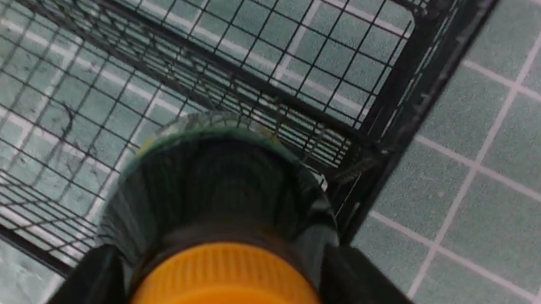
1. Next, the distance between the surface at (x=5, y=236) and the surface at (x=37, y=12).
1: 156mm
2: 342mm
1
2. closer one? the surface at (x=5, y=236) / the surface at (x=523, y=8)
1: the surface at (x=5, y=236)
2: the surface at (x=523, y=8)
1
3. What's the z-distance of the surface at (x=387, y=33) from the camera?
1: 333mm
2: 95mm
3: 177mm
1
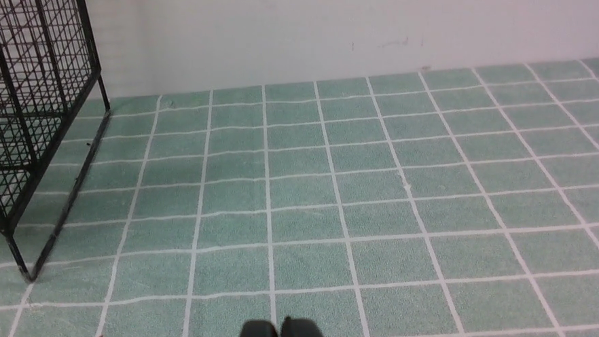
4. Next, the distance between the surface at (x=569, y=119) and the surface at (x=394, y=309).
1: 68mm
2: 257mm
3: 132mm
2
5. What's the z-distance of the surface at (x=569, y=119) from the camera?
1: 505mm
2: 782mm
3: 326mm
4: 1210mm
1
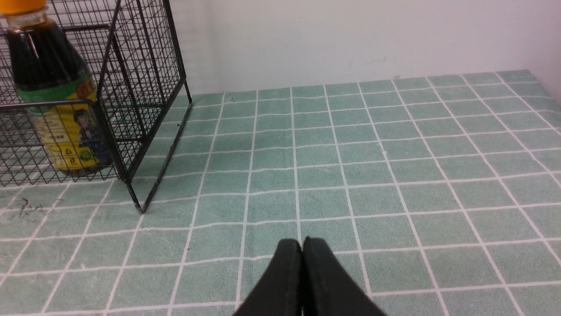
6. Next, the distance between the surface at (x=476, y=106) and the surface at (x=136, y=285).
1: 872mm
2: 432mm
2
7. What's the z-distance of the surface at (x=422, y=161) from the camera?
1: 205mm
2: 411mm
2
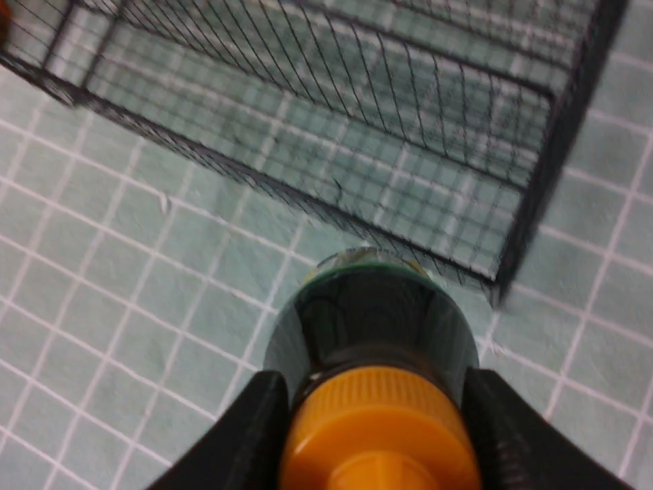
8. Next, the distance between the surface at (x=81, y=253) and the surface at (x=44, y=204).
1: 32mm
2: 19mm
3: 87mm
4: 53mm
4
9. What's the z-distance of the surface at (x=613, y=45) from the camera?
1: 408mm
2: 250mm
1
